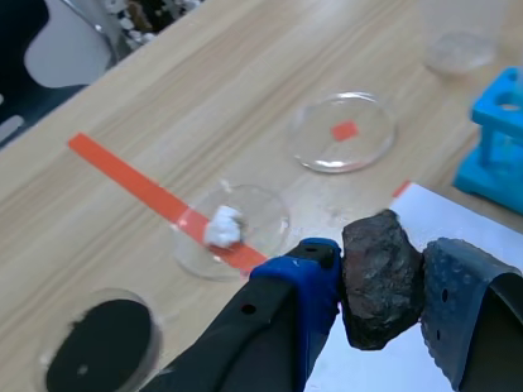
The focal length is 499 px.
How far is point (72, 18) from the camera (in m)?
1.252
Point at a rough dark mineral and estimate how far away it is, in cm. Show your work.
Position in the image: (382, 278)
Endpoints: (382, 210), (382, 348)
Apparent size = 348 − 210 = 138 px
True size ≈ 4.0 cm
Distance = focal length × true size / apparent size = 499 × 4.0 / 138 = 14.5 cm
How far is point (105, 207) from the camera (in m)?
0.430
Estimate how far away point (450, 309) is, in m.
0.124
